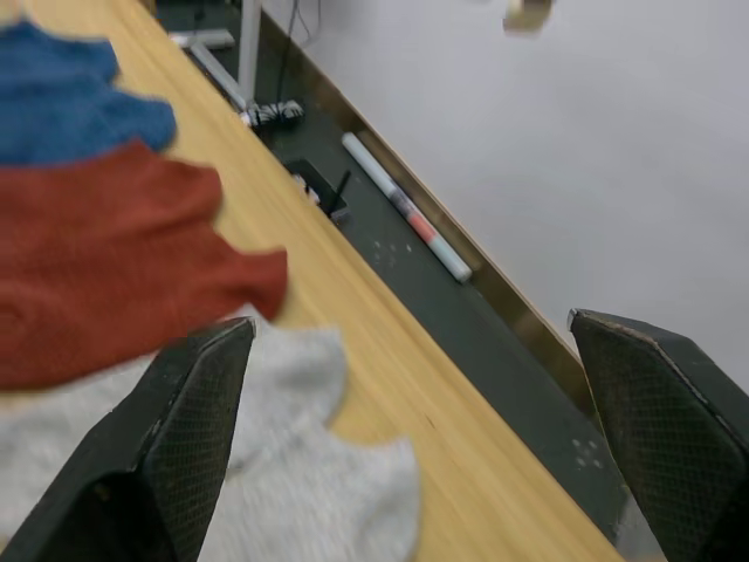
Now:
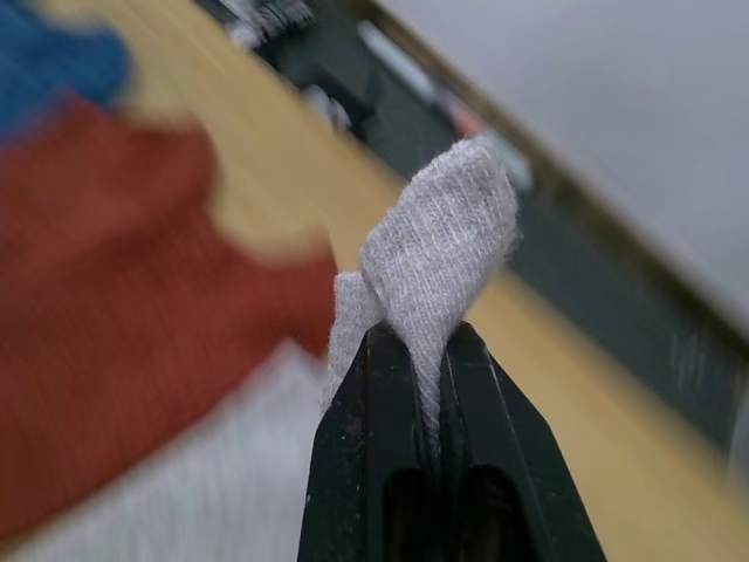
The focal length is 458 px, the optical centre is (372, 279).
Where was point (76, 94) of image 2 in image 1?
[137, 137]
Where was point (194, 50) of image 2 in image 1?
[221, 127]
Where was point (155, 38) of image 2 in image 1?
[197, 114]
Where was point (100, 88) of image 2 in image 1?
[153, 136]
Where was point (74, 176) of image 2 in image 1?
[126, 186]
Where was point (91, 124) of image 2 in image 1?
[144, 157]
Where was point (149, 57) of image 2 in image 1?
[190, 125]
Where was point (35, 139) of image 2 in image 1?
[105, 158]
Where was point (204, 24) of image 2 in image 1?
[231, 112]
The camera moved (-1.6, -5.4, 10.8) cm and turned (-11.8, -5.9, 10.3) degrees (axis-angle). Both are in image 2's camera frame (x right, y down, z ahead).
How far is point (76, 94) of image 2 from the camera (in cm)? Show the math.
Match in image 1: (137, 137)
Lens distortion: small
Corrected for the turn = (137, 137) rotated by (11.8, 5.9, -10.3) degrees = (148, 79)
Shift in x = 148 - 76 = 72 px
Pixels from centre = 148 - 372 = -224 px
Depth = (focal length × move right - pixels from centre × move ahead) / shift = (458 × (-1.6) - (-224) × 10.8) / 72 = (-732.8 - (-2419.2)) / 72 = 1686.4 / 72 = 23.4 cm
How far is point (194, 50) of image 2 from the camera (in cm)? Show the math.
Match in image 1: (221, 127)
Lens distortion: small
Corrected for the turn = (221, 127) rotated by (11.8, 5.9, -10.3) degrees = (226, 49)
Shift in x = 226 - 194 = 32 px
Pixels from centre = 226 - 372 = -146 px
Depth = (focal length × move right - pixels from centre × move ahead) / shift = (458 × (-1.6) - (-146) × 10.8) / 32 = (-732.8 - (-1576.8)) / 32 = 844 / 32 = 26.4 cm
